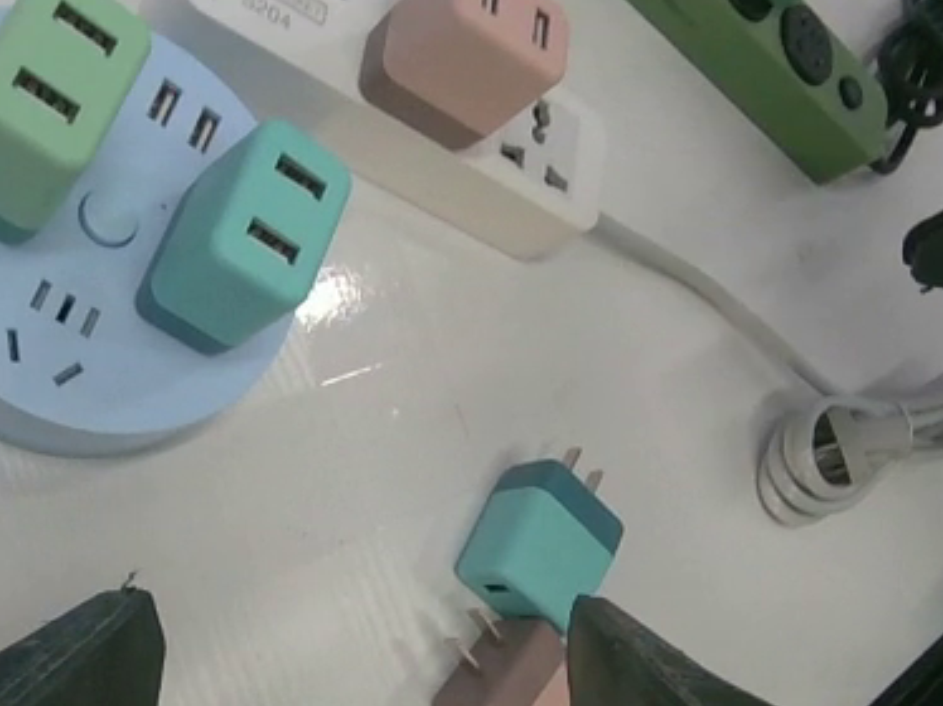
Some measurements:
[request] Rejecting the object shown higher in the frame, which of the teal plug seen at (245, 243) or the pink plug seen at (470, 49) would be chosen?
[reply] The teal plug
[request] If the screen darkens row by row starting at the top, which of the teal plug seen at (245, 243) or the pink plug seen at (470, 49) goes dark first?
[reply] The pink plug
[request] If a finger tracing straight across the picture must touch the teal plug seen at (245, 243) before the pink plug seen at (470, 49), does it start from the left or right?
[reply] Left
